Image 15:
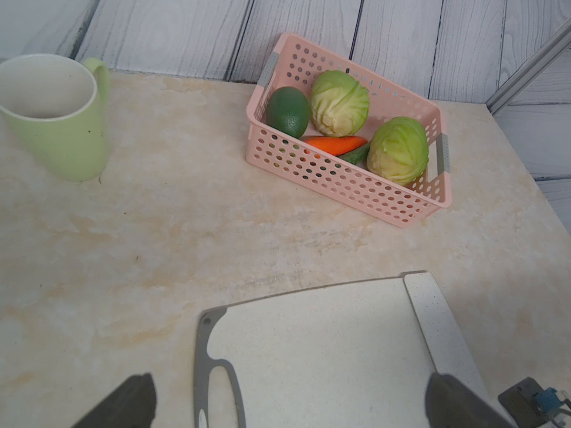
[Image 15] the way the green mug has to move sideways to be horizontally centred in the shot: right.
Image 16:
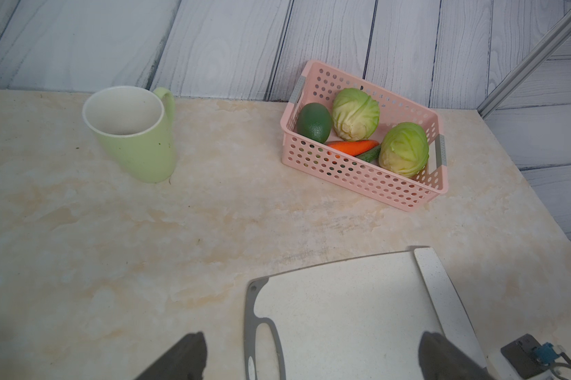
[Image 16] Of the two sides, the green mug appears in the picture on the left.
